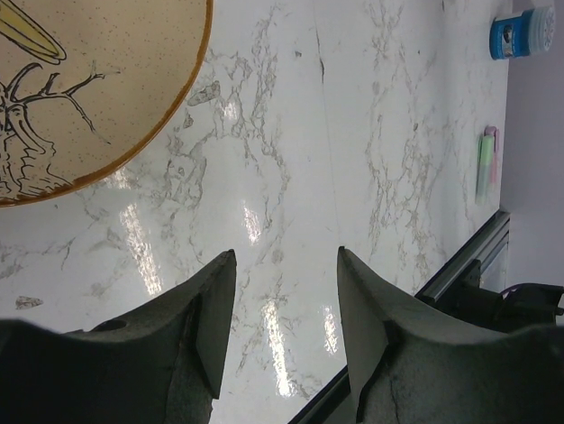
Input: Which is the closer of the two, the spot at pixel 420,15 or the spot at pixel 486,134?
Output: The spot at pixel 420,15.
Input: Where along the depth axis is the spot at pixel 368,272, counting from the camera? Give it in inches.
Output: 4.4in.
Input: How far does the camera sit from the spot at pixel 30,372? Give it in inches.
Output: 1.4in.
